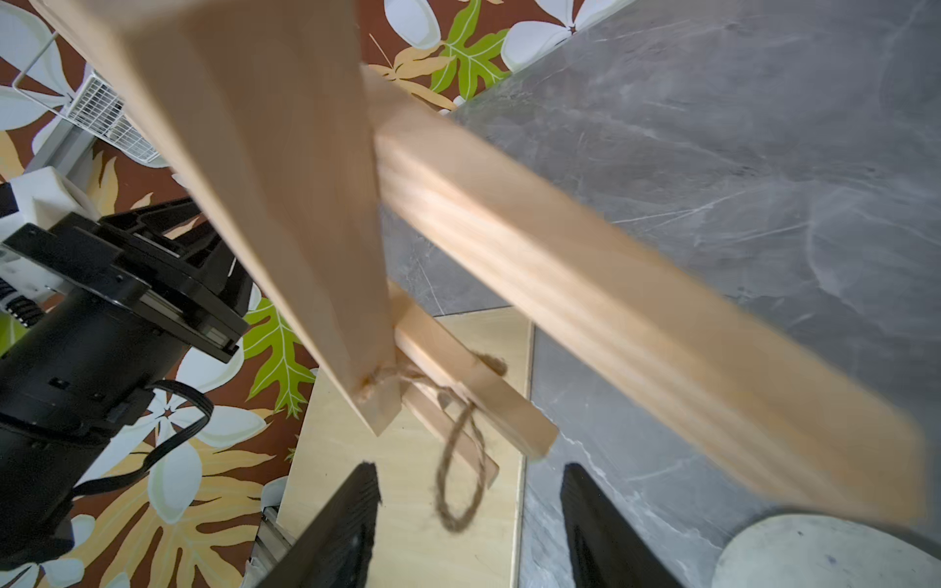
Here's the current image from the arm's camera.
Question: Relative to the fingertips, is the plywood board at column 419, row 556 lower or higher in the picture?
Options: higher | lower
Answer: lower

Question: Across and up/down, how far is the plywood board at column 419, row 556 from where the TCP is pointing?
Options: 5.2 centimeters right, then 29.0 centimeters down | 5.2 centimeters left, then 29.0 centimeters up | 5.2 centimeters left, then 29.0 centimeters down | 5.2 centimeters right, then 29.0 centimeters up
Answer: 5.2 centimeters left, then 29.0 centimeters down

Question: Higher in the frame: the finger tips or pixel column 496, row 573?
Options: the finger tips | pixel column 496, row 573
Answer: the finger tips

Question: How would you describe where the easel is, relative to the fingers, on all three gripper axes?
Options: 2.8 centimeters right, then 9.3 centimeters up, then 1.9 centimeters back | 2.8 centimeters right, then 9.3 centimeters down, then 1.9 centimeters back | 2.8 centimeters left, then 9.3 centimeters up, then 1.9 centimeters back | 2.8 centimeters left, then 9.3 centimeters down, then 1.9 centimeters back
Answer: 2.8 centimeters left, then 9.3 centimeters up, then 1.9 centimeters back

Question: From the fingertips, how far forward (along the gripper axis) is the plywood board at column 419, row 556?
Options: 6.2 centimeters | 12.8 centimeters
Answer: 12.8 centimeters

